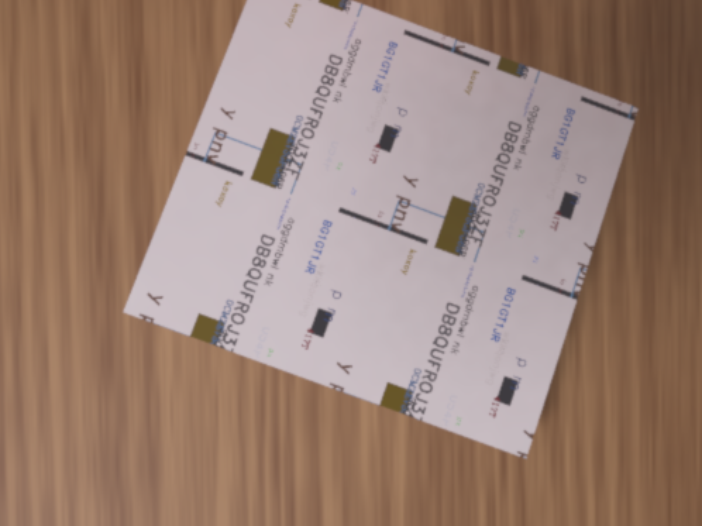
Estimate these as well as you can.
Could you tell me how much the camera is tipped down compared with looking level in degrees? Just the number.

87

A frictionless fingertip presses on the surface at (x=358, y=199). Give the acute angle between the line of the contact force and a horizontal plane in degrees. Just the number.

81

